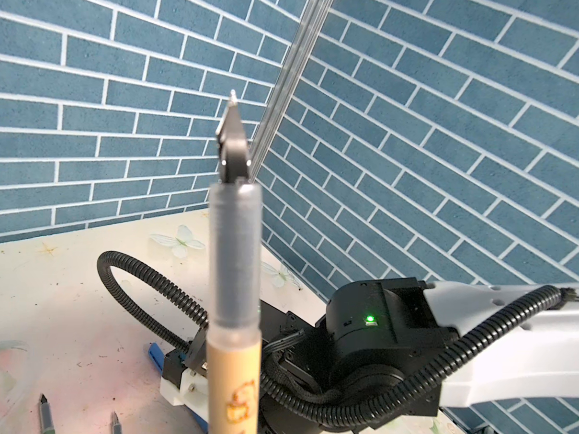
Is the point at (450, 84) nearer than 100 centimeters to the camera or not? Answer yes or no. yes
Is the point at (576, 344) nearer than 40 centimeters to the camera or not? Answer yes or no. yes
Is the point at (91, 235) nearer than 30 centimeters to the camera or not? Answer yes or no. no
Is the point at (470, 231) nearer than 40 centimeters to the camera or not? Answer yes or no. no
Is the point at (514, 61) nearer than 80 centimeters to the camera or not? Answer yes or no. yes
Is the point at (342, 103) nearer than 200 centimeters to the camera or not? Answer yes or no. yes
